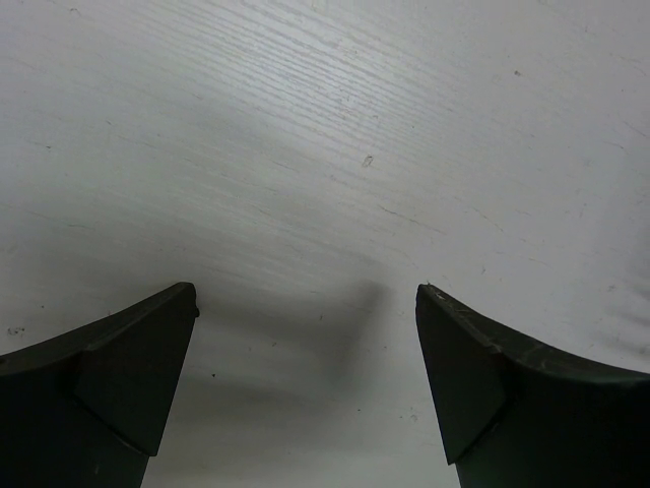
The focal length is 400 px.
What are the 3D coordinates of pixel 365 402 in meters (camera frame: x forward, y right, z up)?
(0.181, 0.022, -0.070)

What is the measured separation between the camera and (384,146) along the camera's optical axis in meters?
0.157

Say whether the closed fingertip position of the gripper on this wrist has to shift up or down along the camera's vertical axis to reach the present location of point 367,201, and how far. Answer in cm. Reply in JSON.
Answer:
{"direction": "up", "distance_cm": 3.5}

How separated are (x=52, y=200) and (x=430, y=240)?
14.3 cm

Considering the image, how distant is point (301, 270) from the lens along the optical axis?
16.0cm

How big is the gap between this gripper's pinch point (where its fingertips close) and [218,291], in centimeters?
3.3

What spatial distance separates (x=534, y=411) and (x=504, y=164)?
13.2cm

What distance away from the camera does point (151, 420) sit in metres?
0.113

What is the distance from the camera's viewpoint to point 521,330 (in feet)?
0.644

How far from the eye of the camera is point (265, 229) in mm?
152

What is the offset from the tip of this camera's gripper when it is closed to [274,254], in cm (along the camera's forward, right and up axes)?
(0.6, -1.1, 1.4)

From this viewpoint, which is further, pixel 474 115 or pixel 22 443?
pixel 474 115

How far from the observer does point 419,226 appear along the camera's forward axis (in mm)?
169

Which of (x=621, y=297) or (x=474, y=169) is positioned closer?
(x=474, y=169)

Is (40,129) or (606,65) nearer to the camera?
(40,129)

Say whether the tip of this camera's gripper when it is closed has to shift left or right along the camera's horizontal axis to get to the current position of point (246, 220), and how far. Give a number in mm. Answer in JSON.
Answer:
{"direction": "left", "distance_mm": 21}

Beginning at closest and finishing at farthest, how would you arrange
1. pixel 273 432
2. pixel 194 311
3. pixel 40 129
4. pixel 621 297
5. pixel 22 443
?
1. pixel 22 443
2. pixel 40 129
3. pixel 194 311
4. pixel 273 432
5. pixel 621 297

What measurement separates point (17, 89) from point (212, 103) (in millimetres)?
59

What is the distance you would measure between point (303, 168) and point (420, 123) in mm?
51

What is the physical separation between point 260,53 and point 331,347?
0.386 feet

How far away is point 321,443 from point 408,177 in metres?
0.124

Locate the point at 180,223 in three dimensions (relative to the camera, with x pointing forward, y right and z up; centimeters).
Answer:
(14.4, -5.0, 0.9)

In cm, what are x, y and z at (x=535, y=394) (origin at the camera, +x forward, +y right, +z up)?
(6.7, 3.7, -2.5)

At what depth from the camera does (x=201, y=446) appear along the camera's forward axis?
6.53 inches

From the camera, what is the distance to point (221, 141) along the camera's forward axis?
0.464 feet

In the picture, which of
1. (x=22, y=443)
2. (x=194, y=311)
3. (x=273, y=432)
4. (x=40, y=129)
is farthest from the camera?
(x=273, y=432)

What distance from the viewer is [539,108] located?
17.1 centimetres
